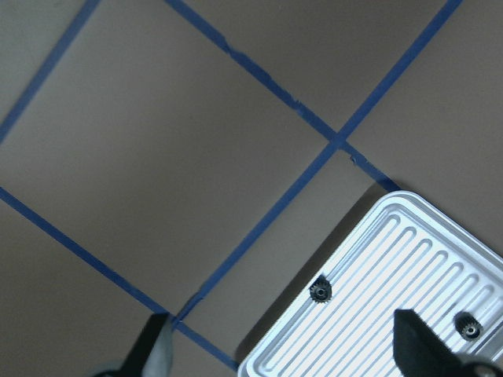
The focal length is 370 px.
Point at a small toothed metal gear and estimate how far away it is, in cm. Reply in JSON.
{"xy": [320, 290], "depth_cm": 35.0}
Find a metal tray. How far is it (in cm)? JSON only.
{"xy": [407, 258], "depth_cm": 34.9}
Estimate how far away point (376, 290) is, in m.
0.36
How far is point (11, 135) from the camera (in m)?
0.34
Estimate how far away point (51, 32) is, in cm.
31.7
